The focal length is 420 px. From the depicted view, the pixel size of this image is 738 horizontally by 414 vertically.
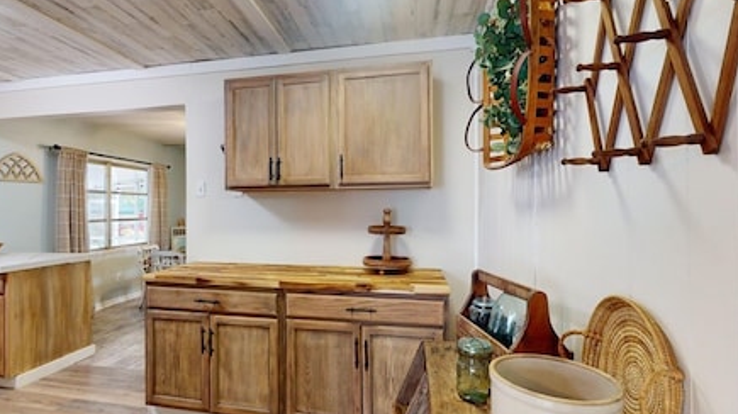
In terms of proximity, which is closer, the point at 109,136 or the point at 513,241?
the point at 513,241

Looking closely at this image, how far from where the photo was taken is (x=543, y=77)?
4.52 ft

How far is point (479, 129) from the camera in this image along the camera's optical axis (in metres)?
2.79

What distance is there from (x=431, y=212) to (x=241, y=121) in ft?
4.63

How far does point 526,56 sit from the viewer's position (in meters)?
1.42

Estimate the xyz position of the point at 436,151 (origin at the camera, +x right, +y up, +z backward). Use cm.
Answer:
(43, 37, -291)

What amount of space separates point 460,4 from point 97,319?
16.3ft

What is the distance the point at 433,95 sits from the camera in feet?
9.29

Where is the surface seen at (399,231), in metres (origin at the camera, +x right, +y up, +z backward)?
(0.17, -0.16, -2.72)

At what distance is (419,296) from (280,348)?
2.77 feet

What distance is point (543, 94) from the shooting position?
1.38 meters

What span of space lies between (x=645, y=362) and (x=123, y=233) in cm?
632

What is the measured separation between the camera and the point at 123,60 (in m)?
2.89

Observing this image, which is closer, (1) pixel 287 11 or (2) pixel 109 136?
(1) pixel 287 11

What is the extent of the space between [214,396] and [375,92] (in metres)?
2.06

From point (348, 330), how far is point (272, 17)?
6.11 feet

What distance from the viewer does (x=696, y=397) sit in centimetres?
78

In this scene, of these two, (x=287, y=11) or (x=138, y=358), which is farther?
(x=138, y=358)

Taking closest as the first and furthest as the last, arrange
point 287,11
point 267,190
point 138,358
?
point 287,11, point 267,190, point 138,358

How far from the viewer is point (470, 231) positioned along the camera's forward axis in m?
2.88

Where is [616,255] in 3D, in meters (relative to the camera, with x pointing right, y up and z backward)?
(0.55, -0.11, -1.05)

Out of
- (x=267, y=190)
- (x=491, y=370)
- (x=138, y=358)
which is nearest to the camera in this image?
(x=491, y=370)

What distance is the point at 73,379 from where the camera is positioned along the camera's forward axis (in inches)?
117
